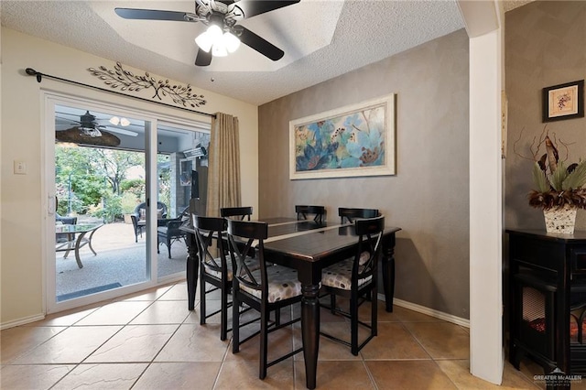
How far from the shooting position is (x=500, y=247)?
139 cm

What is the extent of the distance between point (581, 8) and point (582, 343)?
2.17 m

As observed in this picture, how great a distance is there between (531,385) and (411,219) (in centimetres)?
133

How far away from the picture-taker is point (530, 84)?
1.81m

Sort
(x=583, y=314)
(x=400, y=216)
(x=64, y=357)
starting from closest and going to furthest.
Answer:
(x=583, y=314) < (x=64, y=357) < (x=400, y=216)

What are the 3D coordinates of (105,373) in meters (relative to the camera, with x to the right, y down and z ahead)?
(-1.19, 1.13, 1.51)

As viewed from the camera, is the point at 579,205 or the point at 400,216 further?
the point at 400,216

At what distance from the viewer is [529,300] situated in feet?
4.91

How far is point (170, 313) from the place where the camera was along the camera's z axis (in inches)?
90.0

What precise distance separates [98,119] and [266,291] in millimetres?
2827

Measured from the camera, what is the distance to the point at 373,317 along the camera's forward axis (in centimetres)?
189

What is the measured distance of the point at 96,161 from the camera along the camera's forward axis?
2848 millimetres

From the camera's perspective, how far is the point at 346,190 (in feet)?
9.43

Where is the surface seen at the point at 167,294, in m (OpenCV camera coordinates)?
(-1.44, 1.14, 2.73)

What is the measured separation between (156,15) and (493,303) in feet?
9.22

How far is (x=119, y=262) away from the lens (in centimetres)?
348

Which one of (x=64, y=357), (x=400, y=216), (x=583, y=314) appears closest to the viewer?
(x=583, y=314)

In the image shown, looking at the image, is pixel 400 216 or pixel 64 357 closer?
pixel 64 357

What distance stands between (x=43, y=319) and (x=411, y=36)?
424 centimetres

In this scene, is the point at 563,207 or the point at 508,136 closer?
the point at 563,207

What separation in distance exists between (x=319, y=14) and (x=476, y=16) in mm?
1289

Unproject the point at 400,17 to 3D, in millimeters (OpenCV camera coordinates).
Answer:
(877, -1444, 1945)

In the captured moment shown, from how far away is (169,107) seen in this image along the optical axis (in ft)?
10.00
